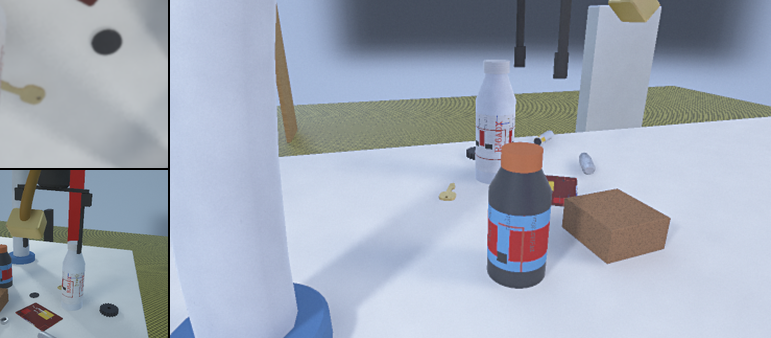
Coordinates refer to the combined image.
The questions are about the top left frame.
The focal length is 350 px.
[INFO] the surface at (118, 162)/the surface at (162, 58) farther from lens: surface at (118, 162)
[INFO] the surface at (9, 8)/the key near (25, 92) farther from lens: key near (25, 92)
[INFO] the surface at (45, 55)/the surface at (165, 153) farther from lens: surface at (165, 153)
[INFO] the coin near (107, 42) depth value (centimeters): 24.6
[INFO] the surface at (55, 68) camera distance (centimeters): 26.1
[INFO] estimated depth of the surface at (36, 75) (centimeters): 26.4
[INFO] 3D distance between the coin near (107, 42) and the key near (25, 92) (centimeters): 7.7
